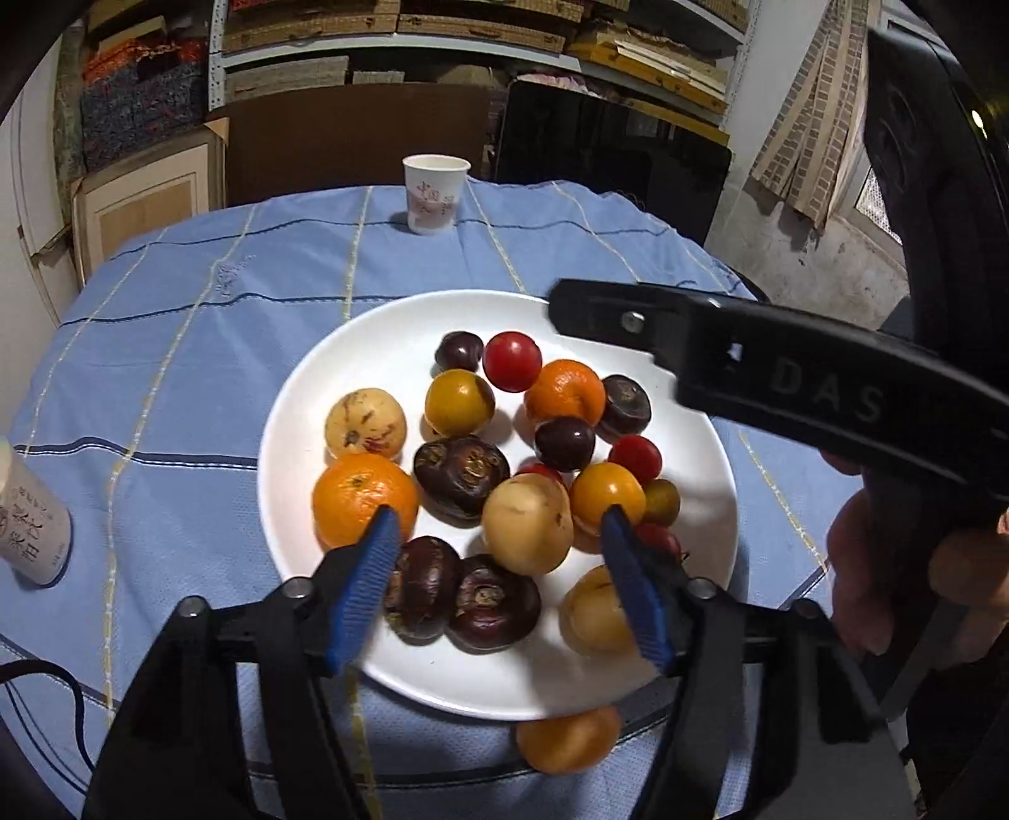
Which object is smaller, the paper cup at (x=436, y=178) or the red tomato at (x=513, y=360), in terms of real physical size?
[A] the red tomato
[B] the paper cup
A
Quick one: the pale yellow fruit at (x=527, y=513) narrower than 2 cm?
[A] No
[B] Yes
A
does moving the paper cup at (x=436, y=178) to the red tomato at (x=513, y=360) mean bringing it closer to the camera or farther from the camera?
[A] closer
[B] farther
A
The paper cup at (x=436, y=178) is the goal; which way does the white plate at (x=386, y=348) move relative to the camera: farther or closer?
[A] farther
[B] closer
A
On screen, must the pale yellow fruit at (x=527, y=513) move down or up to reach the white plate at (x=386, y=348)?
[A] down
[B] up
B
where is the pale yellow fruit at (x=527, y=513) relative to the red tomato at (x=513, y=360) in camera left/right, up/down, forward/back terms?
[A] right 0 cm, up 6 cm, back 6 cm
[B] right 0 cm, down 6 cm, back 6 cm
B
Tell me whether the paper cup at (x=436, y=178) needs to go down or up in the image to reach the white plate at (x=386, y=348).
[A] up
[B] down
B
